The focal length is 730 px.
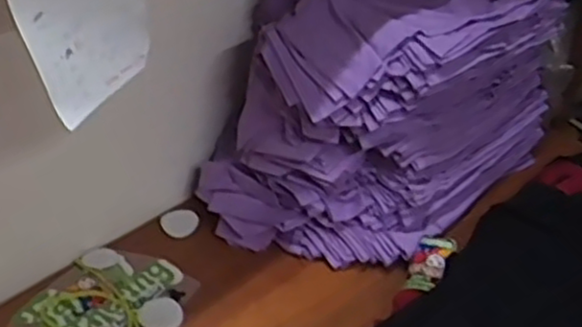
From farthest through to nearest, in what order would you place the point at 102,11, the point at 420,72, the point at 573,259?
the point at 573,259, the point at 420,72, the point at 102,11

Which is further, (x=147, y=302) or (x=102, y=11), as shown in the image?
(x=147, y=302)

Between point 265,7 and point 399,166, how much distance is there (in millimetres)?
319

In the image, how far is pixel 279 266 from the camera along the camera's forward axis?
3.819 feet

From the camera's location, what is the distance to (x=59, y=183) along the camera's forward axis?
118.2 cm

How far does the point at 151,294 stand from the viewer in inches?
43.03

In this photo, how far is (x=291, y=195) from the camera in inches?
43.68

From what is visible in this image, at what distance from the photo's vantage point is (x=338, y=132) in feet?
3.330

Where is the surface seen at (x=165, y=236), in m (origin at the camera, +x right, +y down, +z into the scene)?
(-0.203, 0.118, 1.188)

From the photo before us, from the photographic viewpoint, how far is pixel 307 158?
1051mm

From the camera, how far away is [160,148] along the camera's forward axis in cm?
121.5

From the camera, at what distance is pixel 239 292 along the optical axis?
1.122 m

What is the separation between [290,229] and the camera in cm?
114.0

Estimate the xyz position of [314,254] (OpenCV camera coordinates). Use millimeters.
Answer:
(37, 145, 1163)

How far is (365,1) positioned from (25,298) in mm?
658

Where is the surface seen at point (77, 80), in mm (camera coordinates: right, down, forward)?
(-177, -69, 603)

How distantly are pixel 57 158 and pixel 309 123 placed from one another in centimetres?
43.5

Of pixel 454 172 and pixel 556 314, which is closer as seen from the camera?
pixel 556 314

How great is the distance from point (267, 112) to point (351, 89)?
0.159 m

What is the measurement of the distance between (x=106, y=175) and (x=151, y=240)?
0.131m

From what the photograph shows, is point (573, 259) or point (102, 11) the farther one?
point (573, 259)

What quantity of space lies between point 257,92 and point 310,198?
0.179 metres

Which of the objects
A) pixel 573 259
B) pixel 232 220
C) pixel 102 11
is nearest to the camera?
pixel 102 11
